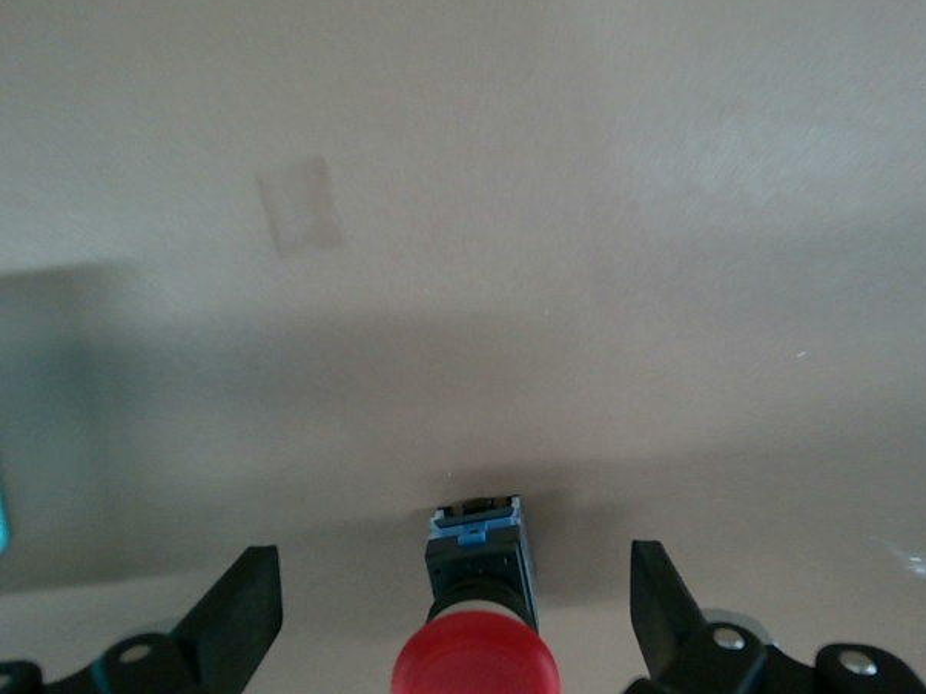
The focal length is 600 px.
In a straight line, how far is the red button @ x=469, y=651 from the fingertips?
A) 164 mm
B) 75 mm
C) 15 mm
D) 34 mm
D)

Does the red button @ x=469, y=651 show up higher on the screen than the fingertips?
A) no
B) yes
A)

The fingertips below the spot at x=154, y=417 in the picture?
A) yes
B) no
A)

